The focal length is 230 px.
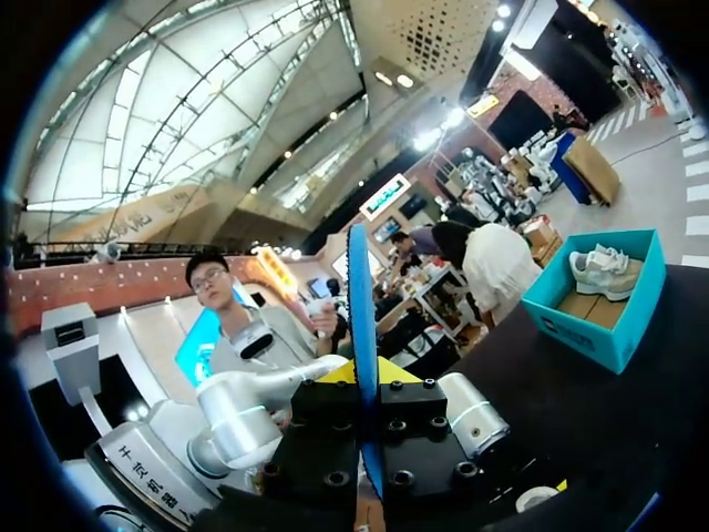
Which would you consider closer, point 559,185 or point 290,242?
point 559,185

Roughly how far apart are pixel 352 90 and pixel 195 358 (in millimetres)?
6407

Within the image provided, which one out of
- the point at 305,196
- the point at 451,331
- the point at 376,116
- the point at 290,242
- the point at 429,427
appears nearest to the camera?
the point at 429,427

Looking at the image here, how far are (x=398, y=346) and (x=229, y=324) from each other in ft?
3.230

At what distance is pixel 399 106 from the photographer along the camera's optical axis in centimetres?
508.3

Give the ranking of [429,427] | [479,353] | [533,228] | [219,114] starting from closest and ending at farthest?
[429,427] < [479,353] < [533,228] < [219,114]

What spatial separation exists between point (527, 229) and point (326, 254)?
609.5cm

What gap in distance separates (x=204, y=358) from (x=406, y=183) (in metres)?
6.402

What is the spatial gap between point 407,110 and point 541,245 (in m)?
5.240

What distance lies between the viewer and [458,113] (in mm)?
4817

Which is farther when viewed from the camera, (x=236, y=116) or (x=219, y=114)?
(x=236, y=116)

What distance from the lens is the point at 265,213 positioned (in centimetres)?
583.5

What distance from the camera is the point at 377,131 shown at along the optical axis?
18.406 ft

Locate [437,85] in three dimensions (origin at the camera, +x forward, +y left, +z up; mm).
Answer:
(4537, -1769, 4954)

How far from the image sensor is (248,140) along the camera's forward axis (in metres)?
3.956

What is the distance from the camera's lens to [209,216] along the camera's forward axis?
4.316 m

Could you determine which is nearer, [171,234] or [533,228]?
[533,228]

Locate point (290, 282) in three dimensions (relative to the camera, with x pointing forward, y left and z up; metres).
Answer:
(5.155, 1.828, -0.216)

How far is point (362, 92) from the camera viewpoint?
501.3 centimetres

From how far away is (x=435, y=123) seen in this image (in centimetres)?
530.8

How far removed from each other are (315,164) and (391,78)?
3334 millimetres

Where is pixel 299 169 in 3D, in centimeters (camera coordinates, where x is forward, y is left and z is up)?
(576.2, 193.9, 284.6)

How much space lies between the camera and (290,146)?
196.65 inches
